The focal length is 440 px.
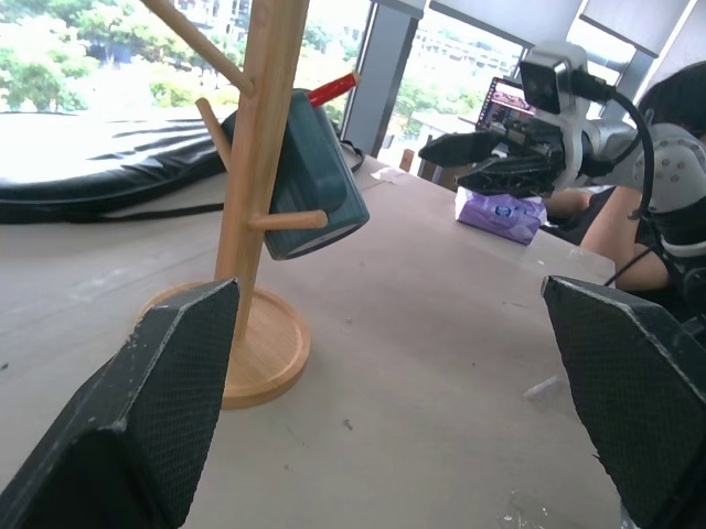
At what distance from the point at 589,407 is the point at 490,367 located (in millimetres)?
305

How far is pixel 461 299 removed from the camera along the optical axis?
1.522ft

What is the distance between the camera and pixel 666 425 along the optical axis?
0.063 m

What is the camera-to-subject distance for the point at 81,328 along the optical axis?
11.42 inches

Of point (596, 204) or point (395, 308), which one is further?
point (596, 204)

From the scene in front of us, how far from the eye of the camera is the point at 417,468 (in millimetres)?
263

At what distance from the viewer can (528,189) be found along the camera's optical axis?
0.342 meters

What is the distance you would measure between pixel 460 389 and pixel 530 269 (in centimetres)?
31.2

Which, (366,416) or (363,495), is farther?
(366,416)

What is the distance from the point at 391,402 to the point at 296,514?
0.109m

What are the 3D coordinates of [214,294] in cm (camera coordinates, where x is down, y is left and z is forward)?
(0.6, 2.8, 8.7)

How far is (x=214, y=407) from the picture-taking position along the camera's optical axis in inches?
3.29

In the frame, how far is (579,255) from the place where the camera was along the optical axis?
2.292 ft

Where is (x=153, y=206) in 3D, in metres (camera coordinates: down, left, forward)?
(-0.063, 0.210, 0.458)

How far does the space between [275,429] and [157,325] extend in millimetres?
212

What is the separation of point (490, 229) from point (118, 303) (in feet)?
1.676

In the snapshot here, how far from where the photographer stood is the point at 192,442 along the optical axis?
72 mm

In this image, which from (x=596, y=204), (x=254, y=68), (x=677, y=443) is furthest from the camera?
(x=596, y=204)

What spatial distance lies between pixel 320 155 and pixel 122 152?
1.110 ft

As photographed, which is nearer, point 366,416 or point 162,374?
point 162,374

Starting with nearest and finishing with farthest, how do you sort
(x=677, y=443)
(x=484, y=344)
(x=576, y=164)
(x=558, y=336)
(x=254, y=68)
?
(x=677, y=443) → (x=558, y=336) → (x=254, y=68) → (x=576, y=164) → (x=484, y=344)

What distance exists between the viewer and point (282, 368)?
297mm

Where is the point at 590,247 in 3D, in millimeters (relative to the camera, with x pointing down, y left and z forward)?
(-33, -423, 768)
